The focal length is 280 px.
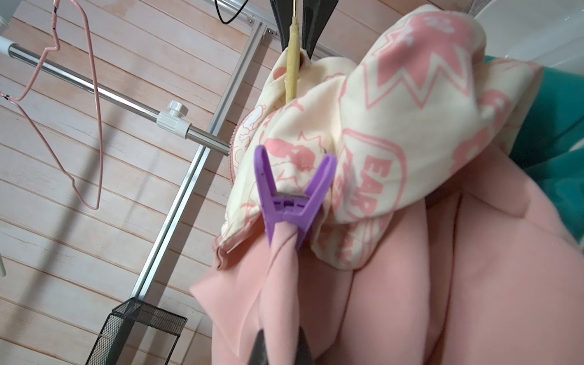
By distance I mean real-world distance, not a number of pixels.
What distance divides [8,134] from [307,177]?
2.808ft

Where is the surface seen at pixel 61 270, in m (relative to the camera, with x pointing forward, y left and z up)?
(0.617, 0.530, -0.189)

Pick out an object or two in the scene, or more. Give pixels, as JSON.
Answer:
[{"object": "pink jacket", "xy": [494, 337]}]

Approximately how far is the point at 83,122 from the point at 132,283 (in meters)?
0.392

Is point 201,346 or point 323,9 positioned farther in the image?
point 201,346

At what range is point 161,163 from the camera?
698 millimetres

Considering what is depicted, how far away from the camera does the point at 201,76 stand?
753 mm

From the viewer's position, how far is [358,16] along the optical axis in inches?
26.77

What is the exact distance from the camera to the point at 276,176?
12.5cm

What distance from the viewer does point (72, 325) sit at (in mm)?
604

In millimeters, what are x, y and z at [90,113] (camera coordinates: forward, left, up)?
(679, 507, 161)

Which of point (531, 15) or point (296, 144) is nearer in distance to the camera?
point (296, 144)

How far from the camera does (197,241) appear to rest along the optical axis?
2.243 ft

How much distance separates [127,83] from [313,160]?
0.765m

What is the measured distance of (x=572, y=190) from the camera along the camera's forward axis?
0.117 meters

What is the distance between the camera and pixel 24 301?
1.939ft

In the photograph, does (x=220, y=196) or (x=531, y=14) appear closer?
(x=531, y=14)

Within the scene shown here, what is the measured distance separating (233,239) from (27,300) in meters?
0.747
